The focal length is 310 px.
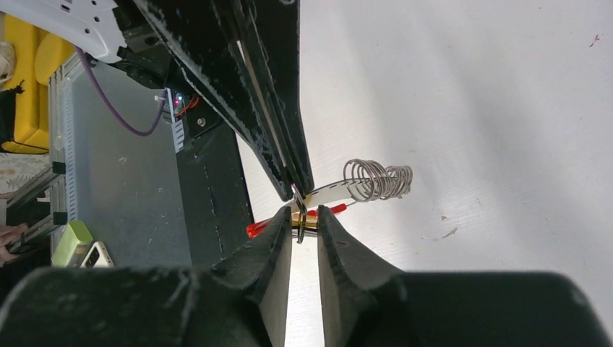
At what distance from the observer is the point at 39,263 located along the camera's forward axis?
30.16 inches

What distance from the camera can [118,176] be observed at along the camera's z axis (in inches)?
24.41

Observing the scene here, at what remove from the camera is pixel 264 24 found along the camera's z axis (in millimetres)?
96

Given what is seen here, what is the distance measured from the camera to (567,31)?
0.289m

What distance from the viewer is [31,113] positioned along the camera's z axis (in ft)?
6.156

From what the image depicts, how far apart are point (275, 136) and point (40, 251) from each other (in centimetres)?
94.4

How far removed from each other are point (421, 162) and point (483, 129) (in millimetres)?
68

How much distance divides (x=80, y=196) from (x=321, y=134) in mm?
596

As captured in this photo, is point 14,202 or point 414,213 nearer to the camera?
point 414,213

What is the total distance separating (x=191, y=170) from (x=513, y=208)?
444 mm

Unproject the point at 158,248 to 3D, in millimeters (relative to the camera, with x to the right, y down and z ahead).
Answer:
(-252, 123, 528)

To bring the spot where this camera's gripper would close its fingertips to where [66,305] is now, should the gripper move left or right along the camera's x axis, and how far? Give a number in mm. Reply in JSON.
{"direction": "left", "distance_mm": 23}

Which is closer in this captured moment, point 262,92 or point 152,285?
point 152,285

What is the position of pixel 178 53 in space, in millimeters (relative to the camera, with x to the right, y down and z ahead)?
(-39, -37, 94)

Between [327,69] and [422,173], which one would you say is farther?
[327,69]

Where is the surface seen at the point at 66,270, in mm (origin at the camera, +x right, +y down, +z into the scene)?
(-26, 10, 34)

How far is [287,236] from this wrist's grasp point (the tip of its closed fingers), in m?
0.035

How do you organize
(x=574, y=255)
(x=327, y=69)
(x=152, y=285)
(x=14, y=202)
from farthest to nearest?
(x=14, y=202) → (x=327, y=69) → (x=574, y=255) → (x=152, y=285)

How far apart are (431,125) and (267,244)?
0.293 meters

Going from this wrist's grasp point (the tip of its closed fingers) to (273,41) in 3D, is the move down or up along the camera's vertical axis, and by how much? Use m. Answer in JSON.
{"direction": "up", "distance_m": 0.061}

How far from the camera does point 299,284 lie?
386 mm

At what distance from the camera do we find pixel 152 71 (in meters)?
0.455

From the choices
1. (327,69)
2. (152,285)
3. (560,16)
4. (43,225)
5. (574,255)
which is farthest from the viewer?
(43,225)

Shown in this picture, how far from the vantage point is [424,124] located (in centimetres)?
34.1

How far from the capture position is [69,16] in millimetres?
359

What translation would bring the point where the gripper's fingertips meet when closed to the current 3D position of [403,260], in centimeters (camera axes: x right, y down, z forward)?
(10.4, 7.2, 18.2)

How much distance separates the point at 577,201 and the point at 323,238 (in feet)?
0.926
